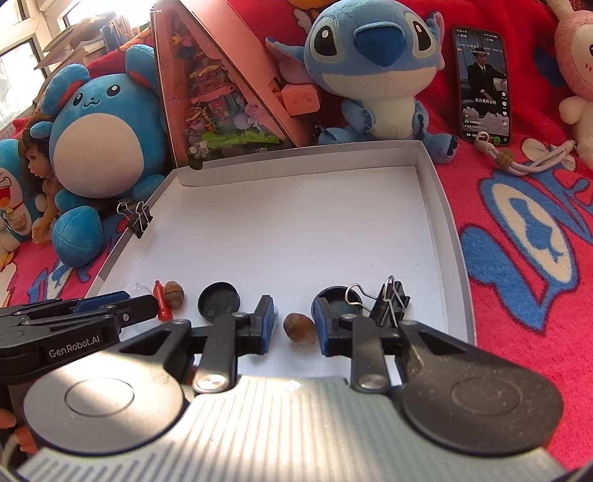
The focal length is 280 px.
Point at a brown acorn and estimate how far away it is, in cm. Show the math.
Location: (299, 327)
Endpoints: (300, 313), (300, 344)
Apparent size = 344 − 313 = 31 px
Physical size ≈ 2.0 cm
Distance = focal length × physical size / apparent size = 280 × 2.0 / 31 = 18.1 cm
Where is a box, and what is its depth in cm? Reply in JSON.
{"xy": [221, 82], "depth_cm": 27.0}
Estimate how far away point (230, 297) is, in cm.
20.3
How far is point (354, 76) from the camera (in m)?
0.228
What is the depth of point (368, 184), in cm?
26.3
